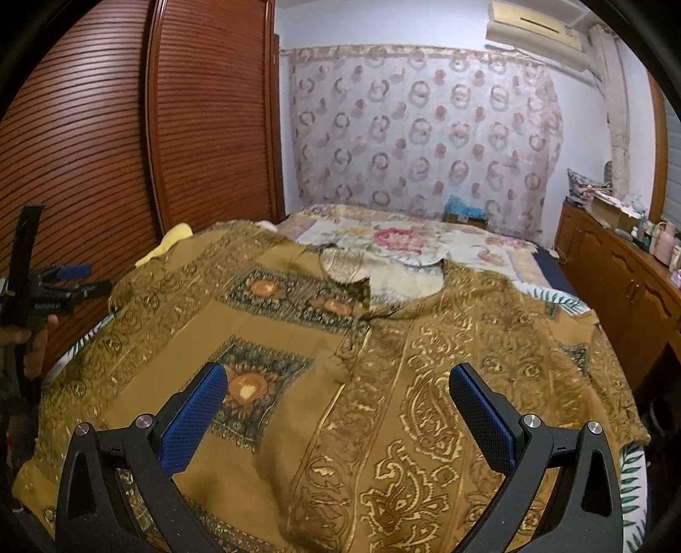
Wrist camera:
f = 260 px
range to the surface at x=458, y=280 ... 35.7 centimetres
depth at the bed at x=409, y=238 ... 118.2 centimetres
